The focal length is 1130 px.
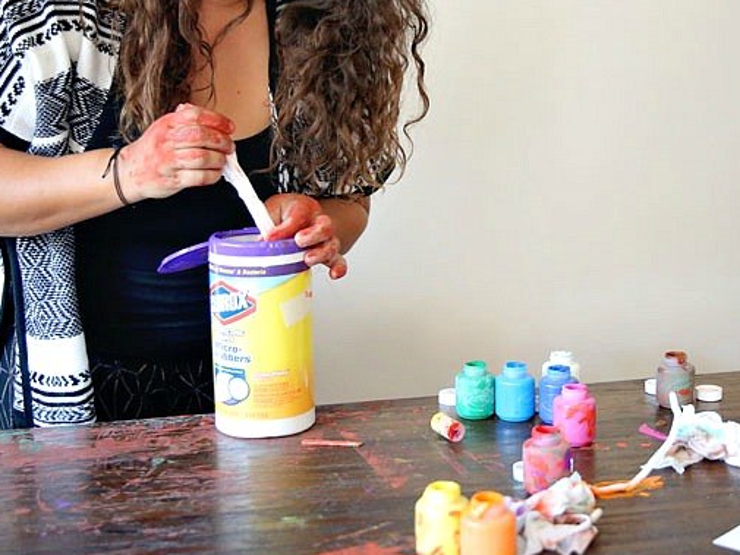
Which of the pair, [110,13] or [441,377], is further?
[441,377]

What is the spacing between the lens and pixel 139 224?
1496 millimetres

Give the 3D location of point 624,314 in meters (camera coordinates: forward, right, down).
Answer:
(2.38, 0.54, 0.08)

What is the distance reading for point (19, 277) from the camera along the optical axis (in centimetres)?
146

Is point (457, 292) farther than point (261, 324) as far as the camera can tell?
Yes

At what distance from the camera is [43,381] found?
1444 millimetres

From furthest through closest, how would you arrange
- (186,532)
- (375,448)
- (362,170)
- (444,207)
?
1. (444,207)
2. (362,170)
3. (375,448)
4. (186,532)

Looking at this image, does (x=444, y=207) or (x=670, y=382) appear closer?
(x=670, y=382)

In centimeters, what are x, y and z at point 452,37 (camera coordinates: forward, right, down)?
(219, 16, -47)

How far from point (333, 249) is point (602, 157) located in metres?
1.13

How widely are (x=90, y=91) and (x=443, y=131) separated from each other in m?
0.94

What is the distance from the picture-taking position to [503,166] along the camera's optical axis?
2263mm

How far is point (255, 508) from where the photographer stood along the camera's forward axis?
1098 millimetres

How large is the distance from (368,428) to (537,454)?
267 millimetres

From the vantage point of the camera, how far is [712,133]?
235 cm

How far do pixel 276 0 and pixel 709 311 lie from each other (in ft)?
4.19

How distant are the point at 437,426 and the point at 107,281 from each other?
0.50 m

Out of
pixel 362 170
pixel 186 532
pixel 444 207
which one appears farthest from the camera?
pixel 444 207

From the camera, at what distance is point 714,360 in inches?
96.2

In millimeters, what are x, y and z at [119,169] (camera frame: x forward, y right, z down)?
(1300, -282, -123)

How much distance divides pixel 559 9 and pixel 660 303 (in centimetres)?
66

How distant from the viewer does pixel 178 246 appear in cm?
151

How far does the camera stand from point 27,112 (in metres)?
1.37
